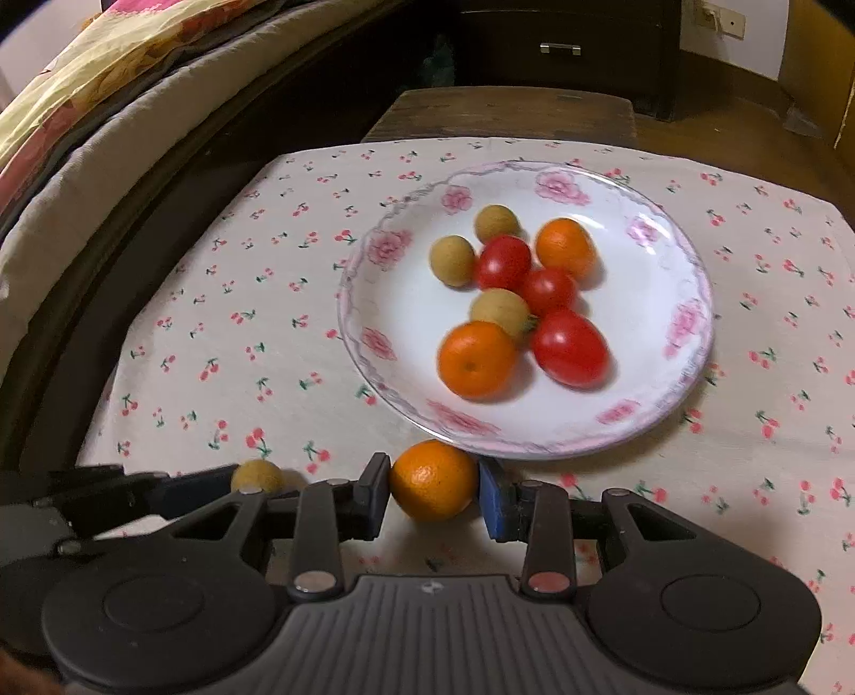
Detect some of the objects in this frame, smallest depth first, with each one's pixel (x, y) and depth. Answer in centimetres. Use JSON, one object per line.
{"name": "red tomato", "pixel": [568, 347], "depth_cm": 16.3}
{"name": "light brown round fruit", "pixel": [264, 474], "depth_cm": 16.8}
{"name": "light brown round fruit", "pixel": [502, 307], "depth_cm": 18.0}
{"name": "red tomato", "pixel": [545, 291], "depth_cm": 18.1}
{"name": "white floral plate", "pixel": [649, 297], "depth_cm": 18.9}
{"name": "red tomato", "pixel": [504, 262], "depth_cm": 19.5}
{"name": "light brown round fruit", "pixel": [452, 259], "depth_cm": 20.7}
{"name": "light brown round fruit", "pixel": [494, 221], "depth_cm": 21.5}
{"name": "wooden stool", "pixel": [515, 112], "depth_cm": 34.8}

